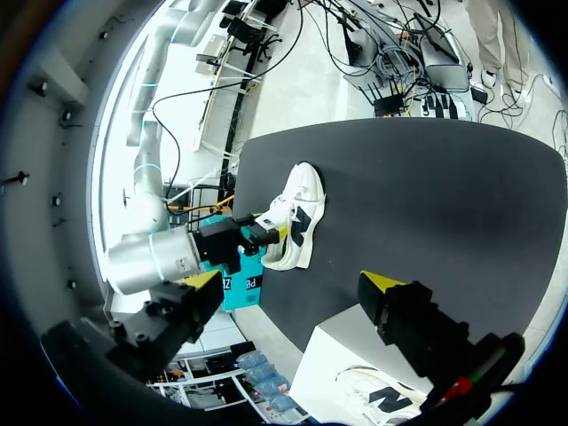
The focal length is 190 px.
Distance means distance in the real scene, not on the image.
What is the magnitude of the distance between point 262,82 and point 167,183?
230.9 centimetres

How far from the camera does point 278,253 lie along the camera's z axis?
0.49 metres

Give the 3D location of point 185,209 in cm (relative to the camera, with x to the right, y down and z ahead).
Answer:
(-148.4, 3.4, 235.5)

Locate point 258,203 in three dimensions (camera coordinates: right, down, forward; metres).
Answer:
(-0.127, -0.012, 0.734)

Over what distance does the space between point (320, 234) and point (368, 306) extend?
382 millimetres

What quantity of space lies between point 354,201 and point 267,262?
26.7 centimetres

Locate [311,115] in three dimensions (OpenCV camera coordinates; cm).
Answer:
(19.7, -87.8, 165.1)

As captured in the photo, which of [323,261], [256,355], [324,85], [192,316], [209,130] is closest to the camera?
[192,316]

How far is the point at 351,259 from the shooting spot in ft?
1.27

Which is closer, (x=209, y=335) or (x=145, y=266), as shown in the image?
(x=145, y=266)

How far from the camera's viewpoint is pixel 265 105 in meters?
2.41

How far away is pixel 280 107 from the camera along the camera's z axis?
6.879 feet

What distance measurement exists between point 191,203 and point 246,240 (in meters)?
2.64

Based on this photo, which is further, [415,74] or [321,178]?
[415,74]

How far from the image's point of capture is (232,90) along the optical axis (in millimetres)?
3015

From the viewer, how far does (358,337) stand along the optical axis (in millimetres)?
239

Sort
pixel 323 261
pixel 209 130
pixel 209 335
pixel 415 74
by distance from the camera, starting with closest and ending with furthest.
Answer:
pixel 323 261, pixel 415 74, pixel 209 335, pixel 209 130

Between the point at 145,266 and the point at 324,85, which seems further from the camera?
the point at 324,85

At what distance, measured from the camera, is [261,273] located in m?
0.68

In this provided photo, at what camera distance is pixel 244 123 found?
293.7 centimetres

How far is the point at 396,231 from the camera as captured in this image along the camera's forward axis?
0.31m

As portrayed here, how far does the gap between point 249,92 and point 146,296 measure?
4476 millimetres

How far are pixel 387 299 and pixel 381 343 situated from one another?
259 mm
